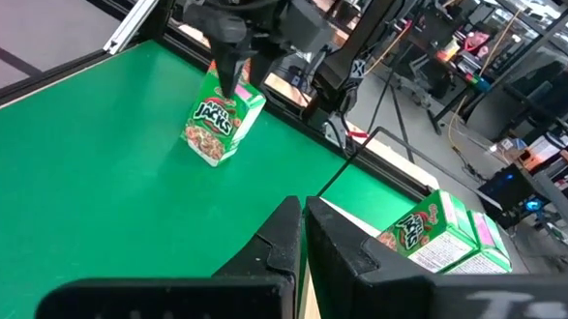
Operator: The point at (279,50) is how far from the camera?
Robot: about 0.39 meters
Operator: The point at (357,301) is how far from the camera?
Robot: about 0.06 meters
Operator: The point at (347,13) is how far from the camera?
Robot: about 1.88 meters
Operator: The point at (533,117) is how far from the camera?
Robot: about 4.25 meters
Operator: The point at (556,110) is how far from the camera?
Robot: about 4.11 meters
Operator: The point at (528,78) is how far from the camera?
Robot: about 4.11 meters
